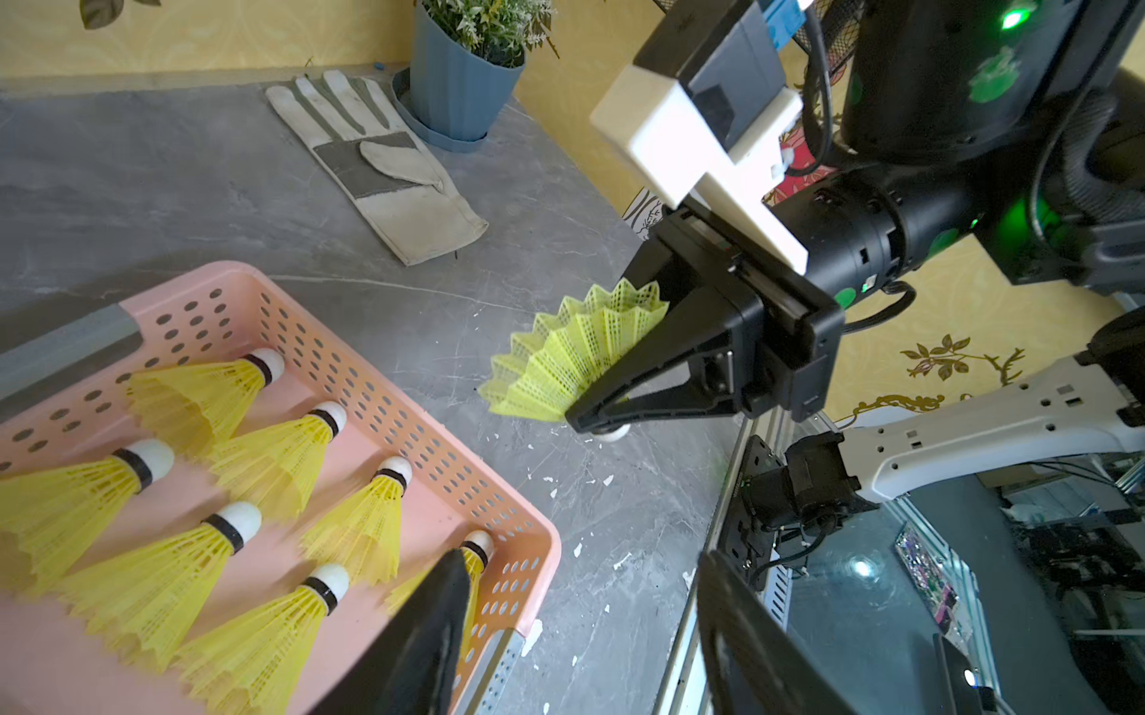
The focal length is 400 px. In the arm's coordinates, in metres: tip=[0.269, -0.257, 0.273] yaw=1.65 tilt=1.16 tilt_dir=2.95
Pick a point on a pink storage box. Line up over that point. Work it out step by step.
Pink storage box: at (397, 397)
Spot straight below the gripper: (379, 624)
Gap right in the picture ≈ -0.034 m (as if seen from straight overhead; perspective puts the point's pixel right of the landing spot)
Gap up in the picture ≈ 0.120 m
Picture right, in the arm's axes = (cos(yaw), sin(yaw)) = (cos(1.65), sin(1.65)) = (-0.079, 0.997)
Picture up, in the arm's axes = (-sin(yaw), cos(yaw)) = (-0.997, -0.079)
Move = gap right * picture right + gap up * picture up = -0.034 * (-0.079, 0.997) + 0.120 * (-0.997, -0.079) = (-0.117, -0.043) m
Goal = tip + move = (0.269, -0.257) + (-0.117, -0.043) = (0.152, -0.300) m
Distance to move = sqrt((-0.117)^2 + (-0.043)^2) = 0.125 m
Lined up to begin with (within 0.02 m)? 0.125 >= 0.02, so no
